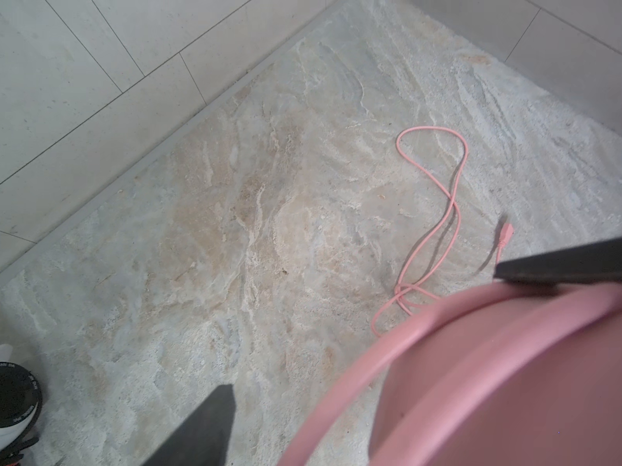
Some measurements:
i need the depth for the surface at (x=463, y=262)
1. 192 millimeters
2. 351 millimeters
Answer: 2
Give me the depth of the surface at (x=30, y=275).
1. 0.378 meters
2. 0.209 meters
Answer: 1
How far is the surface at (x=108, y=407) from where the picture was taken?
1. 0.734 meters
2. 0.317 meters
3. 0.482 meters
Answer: 2
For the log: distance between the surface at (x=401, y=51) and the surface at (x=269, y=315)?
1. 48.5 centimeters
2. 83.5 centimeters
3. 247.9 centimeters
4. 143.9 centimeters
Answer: 1
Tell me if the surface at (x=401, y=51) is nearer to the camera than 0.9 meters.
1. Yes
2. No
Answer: 1
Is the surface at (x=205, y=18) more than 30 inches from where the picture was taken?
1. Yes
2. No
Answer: 2
